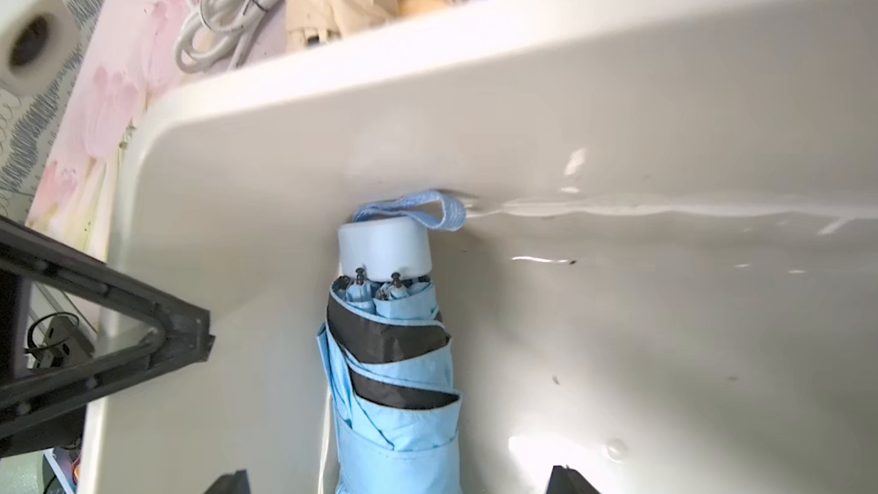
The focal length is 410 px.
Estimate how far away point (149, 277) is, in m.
0.14
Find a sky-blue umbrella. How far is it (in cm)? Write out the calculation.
Location: (396, 441)
Opposite edges: (332, 414), (460, 413)
Span in pixels = √((460 − 332)² + (414 − 413)²) = 128 px
True span ≈ 5.5 cm
Distance from the camera = focal length × true span ÷ span in pixels = 410 × 5.5 ÷ 128 = 17.6 cm
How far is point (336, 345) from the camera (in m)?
0.18
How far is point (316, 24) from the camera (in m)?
0.22
